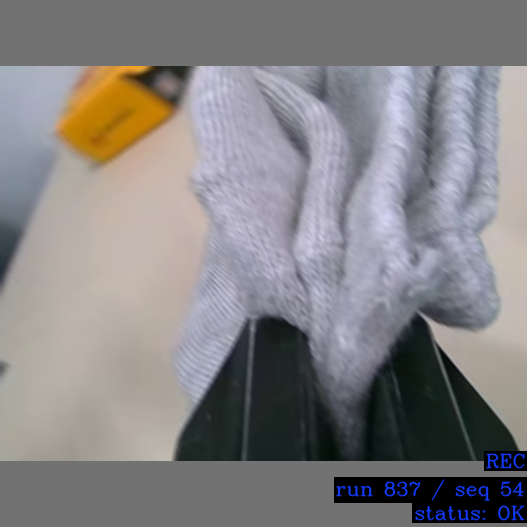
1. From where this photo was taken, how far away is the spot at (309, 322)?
0.072 m.
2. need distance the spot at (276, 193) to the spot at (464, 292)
0.032 m.
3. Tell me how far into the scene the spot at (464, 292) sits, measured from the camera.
0.076 m.
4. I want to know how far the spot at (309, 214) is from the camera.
0.077 m.
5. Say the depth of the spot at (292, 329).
0.071 m.
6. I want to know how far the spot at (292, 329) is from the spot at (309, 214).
0.017 m.
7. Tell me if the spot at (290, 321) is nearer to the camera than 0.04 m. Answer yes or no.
No.
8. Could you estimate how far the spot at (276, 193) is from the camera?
0.087 m.
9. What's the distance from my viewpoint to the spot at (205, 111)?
0.093 m.
